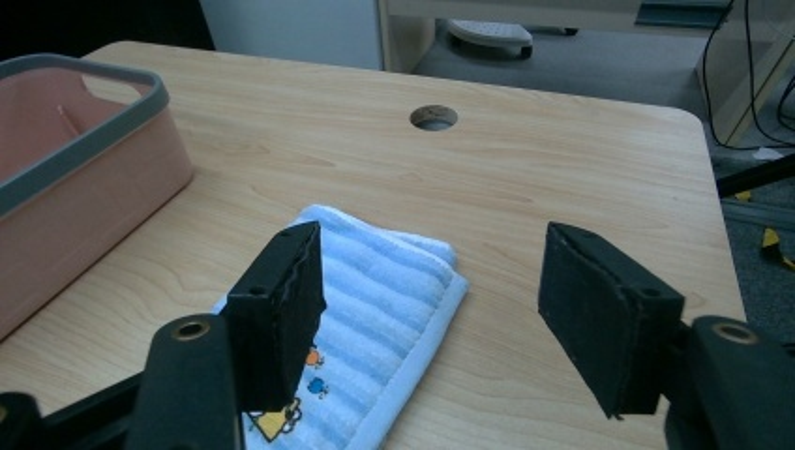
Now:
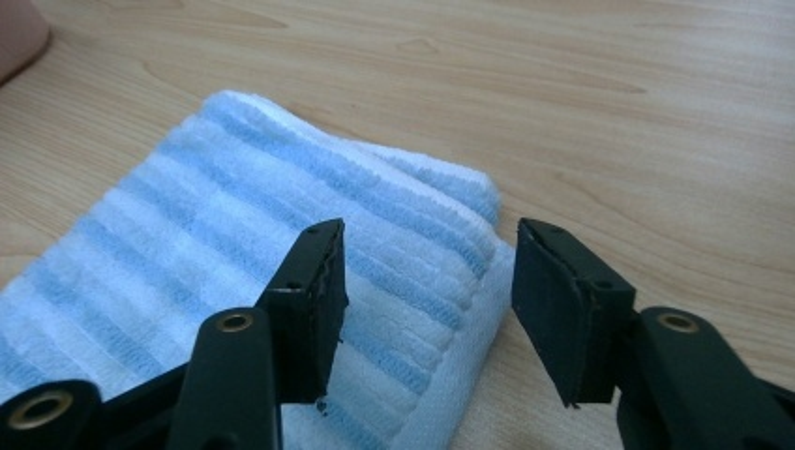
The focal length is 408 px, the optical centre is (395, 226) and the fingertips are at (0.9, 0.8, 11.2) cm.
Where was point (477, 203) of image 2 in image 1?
[444, 256]
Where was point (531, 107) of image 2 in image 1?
[472, 210]
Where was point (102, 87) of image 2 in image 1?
[229, 200]
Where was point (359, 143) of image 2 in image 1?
[385, 229]
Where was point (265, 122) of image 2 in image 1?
[340, 220]
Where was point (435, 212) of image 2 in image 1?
[424, 259]
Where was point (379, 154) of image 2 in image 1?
[396, 235]
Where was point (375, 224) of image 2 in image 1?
[396, 267]
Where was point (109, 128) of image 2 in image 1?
[239, 224]
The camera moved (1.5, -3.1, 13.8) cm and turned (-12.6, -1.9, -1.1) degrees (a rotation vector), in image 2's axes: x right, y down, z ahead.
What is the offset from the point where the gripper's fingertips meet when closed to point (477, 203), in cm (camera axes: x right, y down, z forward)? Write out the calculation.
Match in image 1: (444, 256)
Lens distortion: small
With the camera's turn undone = (444, 256) rotated by (12.6, 1.9, 1.1) degrees = (459, 167)
Parallax in y = 167 - 203 = -36 px
Pixels from centre = 167 - 226 = -59 px
Depth = (focal length × move down - pixels from centre × move ahead) / parallax = (408 × (-3.1) - (-59) × 13.8) / (-36) = (-1264.8 - (-814.2)) / (-36) = -450.6 / (-36) = 12.5 cm
Right of the camera = (x - centre x) × depth / focal length = (477 - 395) × 12.5 / 408 = 2.5 cm
Down from the camera = (y - centre y) × depth / focal length = (203 - 226) × 12.5 / 408 = -0.7 cm
From the fingertips = (right, down, depth) - fingertips = (2.5, -0.7, 12.5) - (0.9, 0.8, 11.2) = (1.6, -1.5, 1.3) cm
If I closed now, would that point be between the fingertips? no
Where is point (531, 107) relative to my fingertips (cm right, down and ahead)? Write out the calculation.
Match in image 1: (472, 210)
Lens distortion: small
With the camera's turn undone = (472, 210) rotated by (12.6, 1.9, 1.1) degrees = (490, 119)
Parallax in x = 490 - 531 = -41 px
Pixels from centre = 490 - 395 = 95 px
Depth = (focal length × move right - pixels from centre × move ahead) / parallax = (408 × 1.5 - 95 × 13.8) / (-41) = (612 - 1311) / (-41) = -699 / (-41) = 17.0 cm
Right of the camera = (x - centre x) × depth / focal length = (531 - 395) × 17.0 / 408 = 5.7 cm
Down from the camera = (y - centre y) × depth / focal length = (107 - 226) × 17.0 / 408 = -5.0 cm
From the fingertips = (right, down, depth) - fingertips = (5.7, -5.0, 17.0) - (0.9, 0.8, 11.2) = (4.8, -5.8, 5.8) cm
If I closed now, would that point be between the fingertips? no
